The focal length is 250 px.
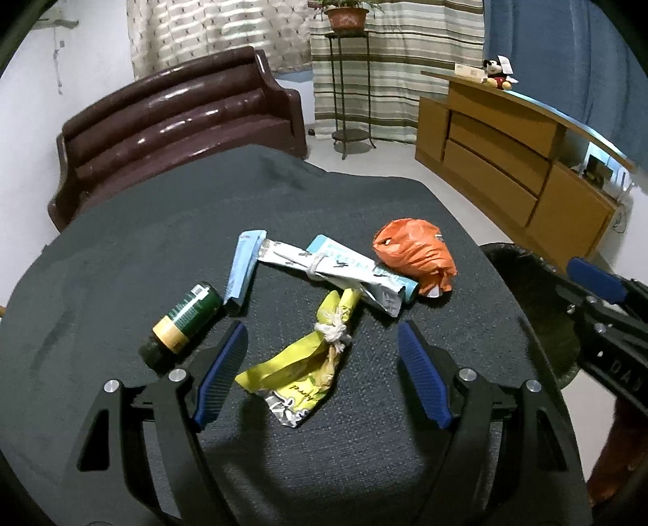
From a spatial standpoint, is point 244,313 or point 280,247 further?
point 280,247

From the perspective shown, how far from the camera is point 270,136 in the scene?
1.430 metres

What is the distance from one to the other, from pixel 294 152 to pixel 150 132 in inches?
43.80

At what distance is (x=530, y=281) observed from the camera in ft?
1.026

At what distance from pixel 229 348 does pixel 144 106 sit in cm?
206.9

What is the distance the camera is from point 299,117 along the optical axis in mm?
1433

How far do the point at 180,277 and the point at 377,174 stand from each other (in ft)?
4.794

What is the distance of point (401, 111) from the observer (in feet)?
5.345

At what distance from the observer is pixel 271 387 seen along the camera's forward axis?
11.5 centimetres

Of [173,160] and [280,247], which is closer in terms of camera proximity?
[280,247]

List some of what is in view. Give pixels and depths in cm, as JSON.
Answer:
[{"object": "crumpled yellow foil wrapper", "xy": [301, 370], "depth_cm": 12.0}]

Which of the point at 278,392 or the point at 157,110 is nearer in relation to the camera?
the point at 278,392

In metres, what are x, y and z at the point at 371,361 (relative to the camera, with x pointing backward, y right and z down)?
(-0.131, 0.026, 0.055)

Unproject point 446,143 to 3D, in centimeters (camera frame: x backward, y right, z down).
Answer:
(-119.7, 69.8, -68.4)

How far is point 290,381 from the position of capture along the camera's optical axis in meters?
0.117

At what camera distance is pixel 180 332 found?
5.20 inches

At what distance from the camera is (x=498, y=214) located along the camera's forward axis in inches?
40.04

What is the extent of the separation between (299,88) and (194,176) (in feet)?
6.297
